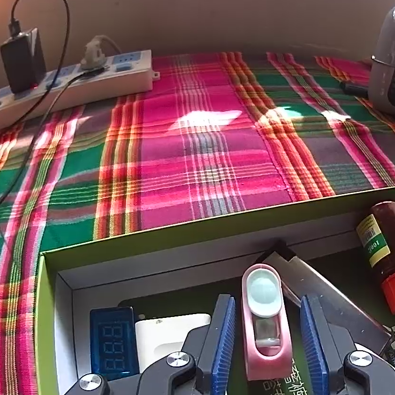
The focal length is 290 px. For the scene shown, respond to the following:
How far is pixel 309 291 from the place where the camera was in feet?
0.408

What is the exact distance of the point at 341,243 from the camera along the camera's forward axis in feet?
0.492

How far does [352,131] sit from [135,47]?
13.13 inches

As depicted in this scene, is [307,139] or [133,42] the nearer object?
[307,139]

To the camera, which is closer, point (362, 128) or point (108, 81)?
point (362, 128)

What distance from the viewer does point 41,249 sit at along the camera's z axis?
16.0 centimetres

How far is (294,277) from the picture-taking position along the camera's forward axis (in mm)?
130

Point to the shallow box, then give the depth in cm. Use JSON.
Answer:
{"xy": [190, 237], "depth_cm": 13.2}

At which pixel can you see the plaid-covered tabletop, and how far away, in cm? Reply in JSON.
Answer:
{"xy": [219, 142], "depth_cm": 22.4}

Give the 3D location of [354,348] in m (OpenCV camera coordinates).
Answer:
(0.045, 0.046, 0.070)

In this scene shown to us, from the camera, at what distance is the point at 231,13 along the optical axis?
1.218 ft

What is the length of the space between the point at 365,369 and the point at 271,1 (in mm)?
455

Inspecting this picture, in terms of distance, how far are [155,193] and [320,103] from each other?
0.658ft

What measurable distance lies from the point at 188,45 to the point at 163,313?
392 millimetres

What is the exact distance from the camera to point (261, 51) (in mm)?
400

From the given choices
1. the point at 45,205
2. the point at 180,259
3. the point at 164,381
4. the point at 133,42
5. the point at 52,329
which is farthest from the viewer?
the point at 133,42

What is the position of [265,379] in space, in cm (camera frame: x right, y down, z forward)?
(2.6, 7.9, 10.7)

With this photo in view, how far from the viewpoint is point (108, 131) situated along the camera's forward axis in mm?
243

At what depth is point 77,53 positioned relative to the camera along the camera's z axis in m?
0.395
